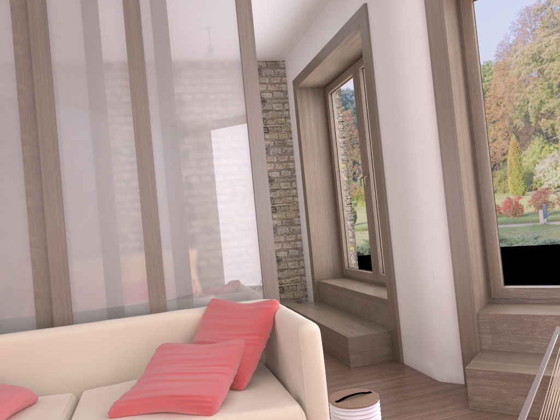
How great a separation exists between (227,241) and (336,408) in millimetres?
1225

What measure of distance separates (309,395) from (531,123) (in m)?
2.43

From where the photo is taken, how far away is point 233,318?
8.28ft

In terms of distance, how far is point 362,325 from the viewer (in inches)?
165

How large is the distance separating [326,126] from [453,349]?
128 inches

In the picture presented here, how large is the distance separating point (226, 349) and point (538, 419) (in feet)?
5.74

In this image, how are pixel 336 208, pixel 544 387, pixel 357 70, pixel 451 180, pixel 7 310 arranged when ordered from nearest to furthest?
pixel 544 387 < pixel 7 310 < pixel 451 180 < pixel 357 70 < pixel 336 208

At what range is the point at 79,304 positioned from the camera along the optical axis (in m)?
2.84

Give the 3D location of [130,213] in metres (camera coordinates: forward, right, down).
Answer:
(2.94, -0.91, 0.02)

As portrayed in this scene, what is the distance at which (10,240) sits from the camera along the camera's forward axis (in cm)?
280

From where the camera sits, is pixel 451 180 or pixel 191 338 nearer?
pixel 191 338

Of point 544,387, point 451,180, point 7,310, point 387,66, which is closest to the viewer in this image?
point 544,387

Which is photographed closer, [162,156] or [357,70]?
[162,156]

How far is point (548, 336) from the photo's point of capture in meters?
2.95

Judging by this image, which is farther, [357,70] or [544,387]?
[357,70]

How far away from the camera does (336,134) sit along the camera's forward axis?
5605 millimetres

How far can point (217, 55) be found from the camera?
308 centimetres

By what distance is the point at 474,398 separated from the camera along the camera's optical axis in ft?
9.25

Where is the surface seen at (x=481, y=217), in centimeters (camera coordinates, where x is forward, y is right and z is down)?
(349, 145, 5)

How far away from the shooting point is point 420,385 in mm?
3304

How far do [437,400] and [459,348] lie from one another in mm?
417

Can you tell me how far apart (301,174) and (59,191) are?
3369mm

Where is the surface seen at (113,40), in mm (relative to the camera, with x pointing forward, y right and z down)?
(2967, -1019, -1035)
